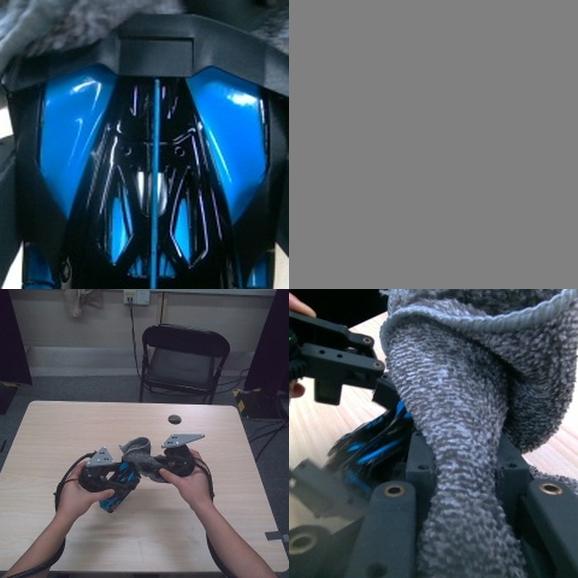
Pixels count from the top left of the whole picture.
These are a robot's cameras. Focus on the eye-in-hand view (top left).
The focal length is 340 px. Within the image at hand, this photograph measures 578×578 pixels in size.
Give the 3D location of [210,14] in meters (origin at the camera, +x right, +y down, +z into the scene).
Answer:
(0.017, -0.034, 0.090)

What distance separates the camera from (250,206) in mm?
76

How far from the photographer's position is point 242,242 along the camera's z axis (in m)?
0.075

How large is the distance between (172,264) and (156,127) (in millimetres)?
30

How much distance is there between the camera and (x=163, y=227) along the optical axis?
74 millimetres

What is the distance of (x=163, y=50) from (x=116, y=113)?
1.8 centimetres

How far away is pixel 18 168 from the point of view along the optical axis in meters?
0.076

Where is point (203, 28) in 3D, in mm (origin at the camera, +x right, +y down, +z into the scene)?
(14, -27, 81)

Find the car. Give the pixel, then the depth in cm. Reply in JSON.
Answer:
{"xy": [155, 116], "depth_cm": 7.9}

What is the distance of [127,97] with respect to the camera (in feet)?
0.257

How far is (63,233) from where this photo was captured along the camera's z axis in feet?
0.243

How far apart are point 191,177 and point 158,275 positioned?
22 millimetres

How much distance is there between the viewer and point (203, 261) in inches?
2.94

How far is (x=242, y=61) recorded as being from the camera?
0.266ft
